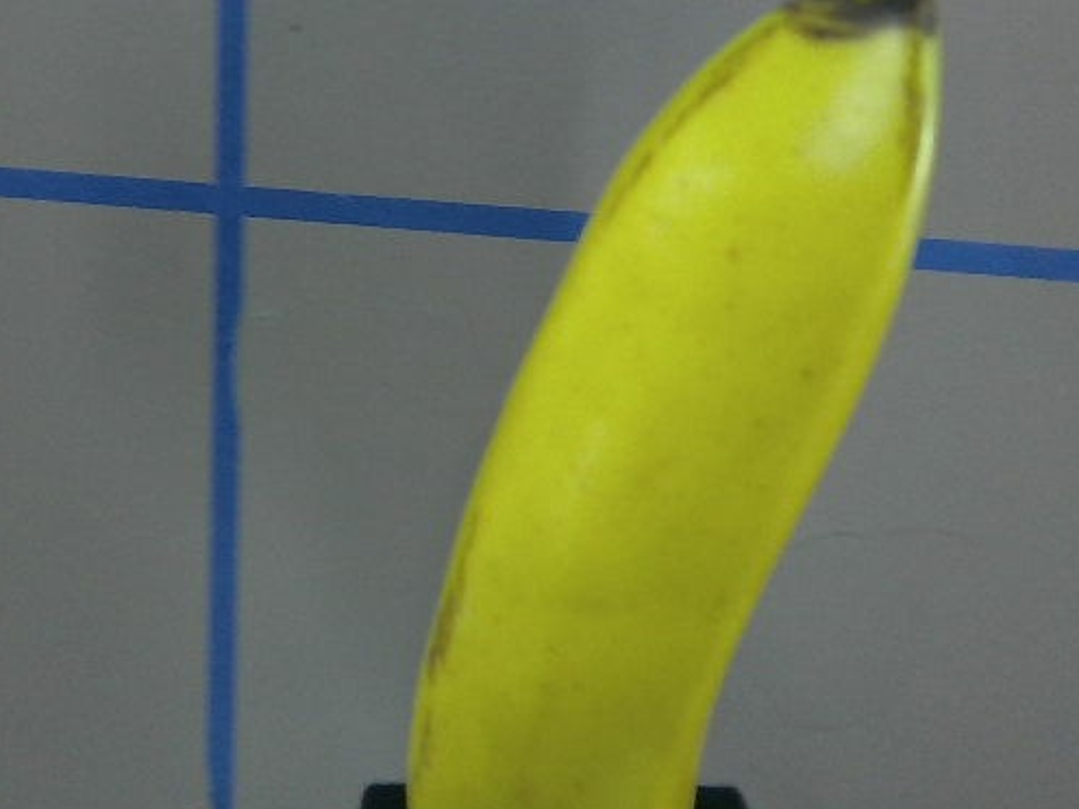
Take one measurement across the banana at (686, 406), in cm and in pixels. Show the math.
True size ≈ 3.5 cm
Edge pixels: (531, 344), (825, 463)
Apparent size = √((825 - 531)² + (463 - 344)²) = 317 px
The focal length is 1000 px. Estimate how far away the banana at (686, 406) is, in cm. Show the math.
Distance = focal length × true size / apparent size = 1000 × 3.5 / 317 = 11.0 cm
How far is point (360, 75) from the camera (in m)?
0.33
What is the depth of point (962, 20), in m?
0.31
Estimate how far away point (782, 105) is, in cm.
10.3
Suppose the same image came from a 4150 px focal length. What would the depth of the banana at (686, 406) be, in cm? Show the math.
Distance = focal length × true size / apparent size = 4150 × 3.5 / 317 = 45.8 cm
